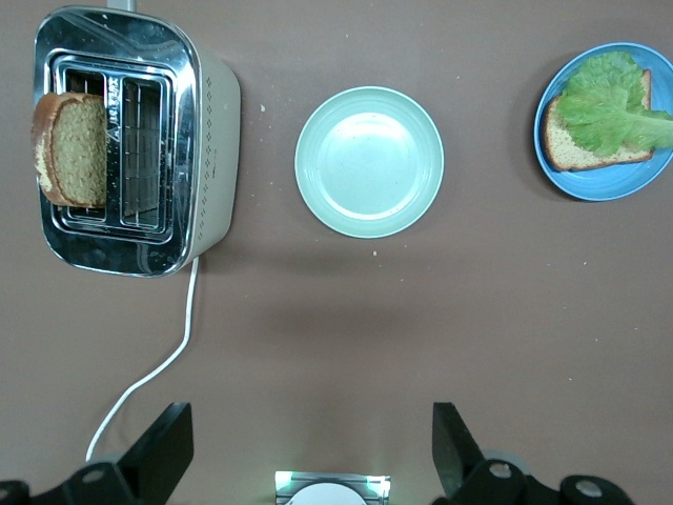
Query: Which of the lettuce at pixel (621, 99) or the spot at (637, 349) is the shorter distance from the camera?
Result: The lettuce at pixel (621, 99).
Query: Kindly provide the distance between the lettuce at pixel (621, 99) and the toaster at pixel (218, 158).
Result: Approximately 50.4 cm.
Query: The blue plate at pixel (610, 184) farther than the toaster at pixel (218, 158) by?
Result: Approximately 10.2 cm.
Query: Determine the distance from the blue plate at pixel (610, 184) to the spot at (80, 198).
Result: Approximately 65.1 cm.
